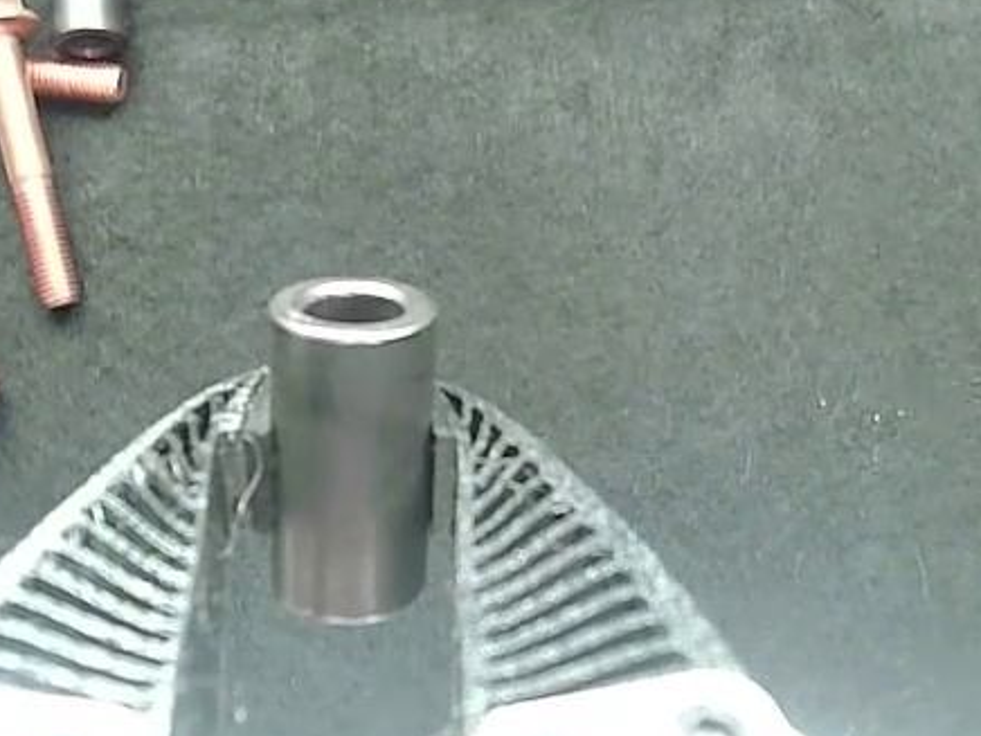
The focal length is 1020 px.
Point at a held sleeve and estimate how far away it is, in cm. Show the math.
Location: (352, 507)
Edge pixels: (352, 280), (352, 622)
Size in pixels = 622 - 280 = 342 px
Real size ~ 4.0 cm
Distance from the camera = focal length * real size / size in pixels = 1020 * 4.0 / 342 = 11.9 cm
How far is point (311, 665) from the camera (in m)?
0.212
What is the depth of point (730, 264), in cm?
22.9
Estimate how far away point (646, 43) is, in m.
0.246
